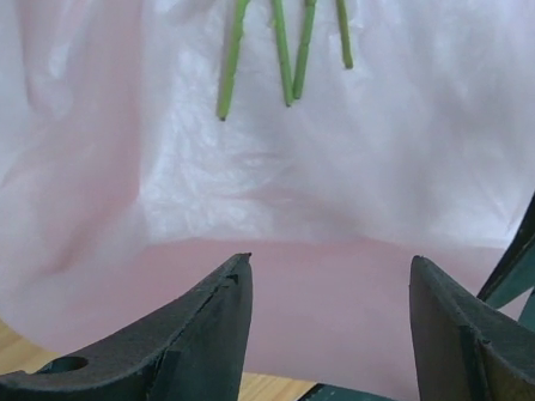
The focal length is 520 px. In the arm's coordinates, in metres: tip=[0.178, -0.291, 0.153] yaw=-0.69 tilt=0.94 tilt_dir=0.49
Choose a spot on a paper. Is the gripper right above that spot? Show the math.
Paper: at (47, 13)
Spot straight below the gripper: (203, 222)
Gap right in the picture ≈ -0.073 m
Gap up in the picture ≈ 0.098 m
Picture right, in the arm's axes = (cos(yaw), sin(yaw)) = (cos(-0.69), sin(-0.69)) = (0.771, -0.637)
Picture up, in the arm's axes = (-sin(yaw), cos(yaw)) = (0.637, 0.771)
Move = gap right * picture right + gap up * picture up = -0.073 * (0.771, -0.637) + 0.098 * (0.637, 0.771) = (0.006, 0.122) m
Target = tip + move = (0.178, -0.291) + (0.006, 0.122) = (0.184, -0.169) m
Distance to move = sqrt(0.006^2 + 0.122^2) = 0.122 m
Lined up (within 0.02 m)? 0.122 >= 0.02, so no
